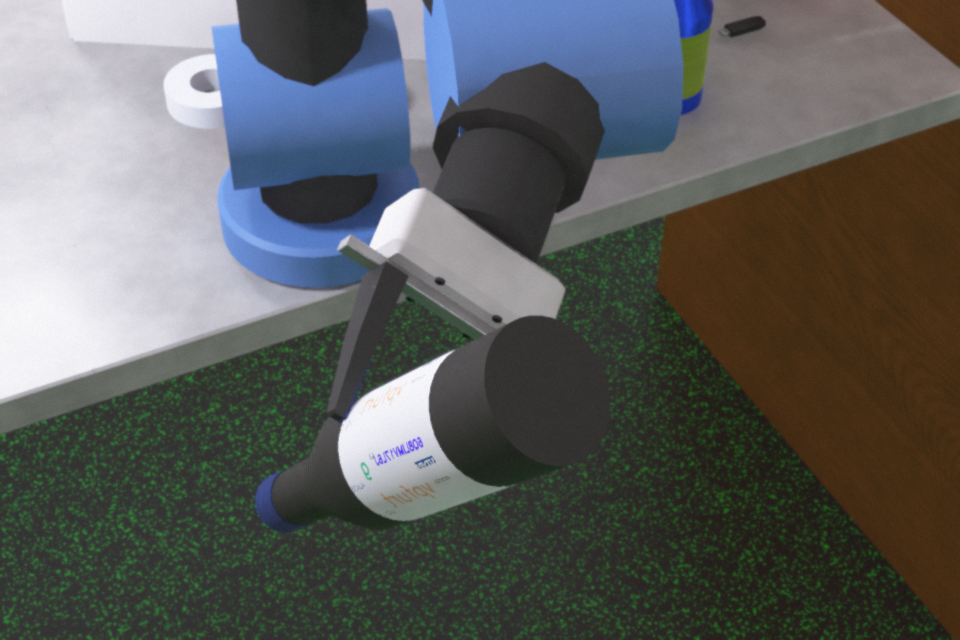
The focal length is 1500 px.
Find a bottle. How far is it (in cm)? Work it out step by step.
Location: (451, 431)
Edges: (399, 378), (461, 503)
Size in pixels = √((461 − 399)² + (503 − 378)²) = 140 px
Real size ≈ 5.8 cm
Depth = focal length × real size ÷ size in pixels = 1500 × 5.8 ÷ 140 = 62.1 cm
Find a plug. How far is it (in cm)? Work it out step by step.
Location: (743, 26)
Edges: (720, 33), (765, 20)
Size in pixels = √((765 − 720)² + (33 − 20)²) = 47 px
Real size ≈ 4.0 cm
Depth = focal length × real size ÷ size in pixels = 1500 × 4.0 ÷ 47 = 127.7 cm
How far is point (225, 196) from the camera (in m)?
1.02
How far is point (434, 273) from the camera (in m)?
0.69
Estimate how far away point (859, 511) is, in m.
2.03
